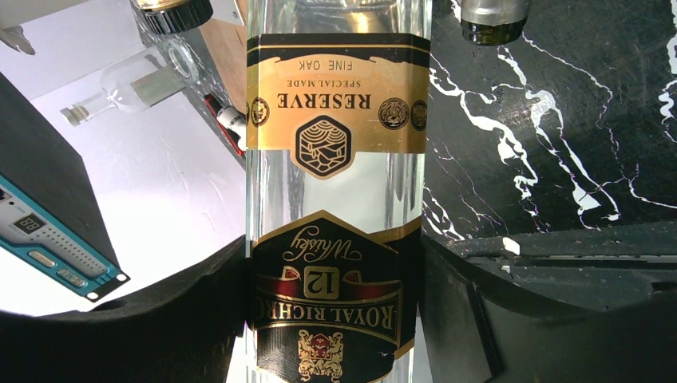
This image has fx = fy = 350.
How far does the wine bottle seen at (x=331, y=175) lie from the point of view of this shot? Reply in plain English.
4.4 inches from the camera.
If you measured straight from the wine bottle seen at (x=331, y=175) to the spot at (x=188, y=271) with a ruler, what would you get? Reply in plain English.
Approximately 2.0 inches.
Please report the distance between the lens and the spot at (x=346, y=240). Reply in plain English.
That's 4.4 inches.
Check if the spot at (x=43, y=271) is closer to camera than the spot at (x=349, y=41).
No
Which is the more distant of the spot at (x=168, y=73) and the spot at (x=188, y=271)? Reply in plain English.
The spot at (x=168, y=73) is the farther one.
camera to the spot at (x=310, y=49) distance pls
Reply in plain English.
4.2 inches, roughly.
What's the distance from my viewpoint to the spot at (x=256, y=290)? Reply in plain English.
Roughly 4.7 inches.
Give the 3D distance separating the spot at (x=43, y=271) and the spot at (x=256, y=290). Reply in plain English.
approx 12.5 inches
